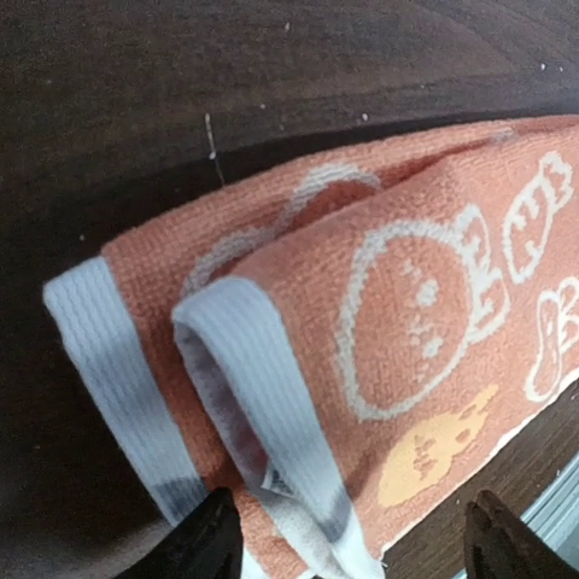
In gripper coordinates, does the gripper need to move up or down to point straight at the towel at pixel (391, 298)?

up

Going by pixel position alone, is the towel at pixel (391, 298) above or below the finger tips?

Above

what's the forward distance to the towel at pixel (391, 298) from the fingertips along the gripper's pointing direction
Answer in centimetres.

1.7

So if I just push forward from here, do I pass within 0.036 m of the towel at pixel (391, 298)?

No

